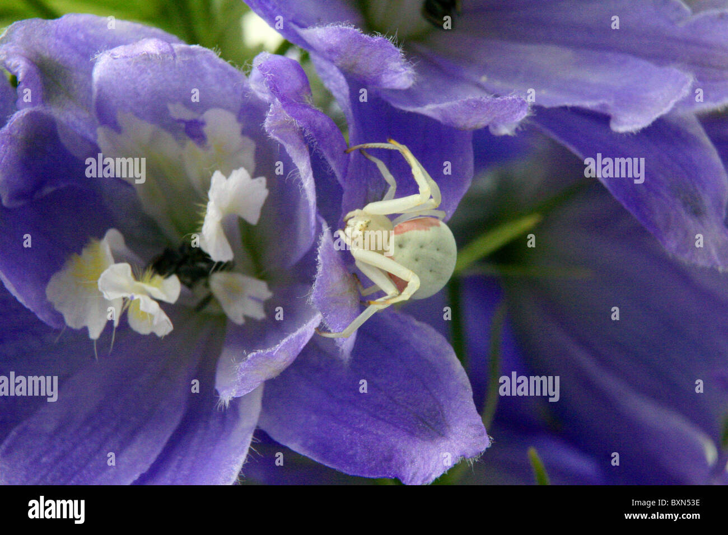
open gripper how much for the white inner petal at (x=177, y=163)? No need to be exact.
Approx. 13 mm
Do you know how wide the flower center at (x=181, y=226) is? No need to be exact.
Approx. 17 mm
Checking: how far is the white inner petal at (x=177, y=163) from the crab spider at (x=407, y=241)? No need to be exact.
Approx. 21 mm
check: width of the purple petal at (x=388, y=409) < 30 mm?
Yes
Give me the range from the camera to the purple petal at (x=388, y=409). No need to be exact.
Approx. 91 mm
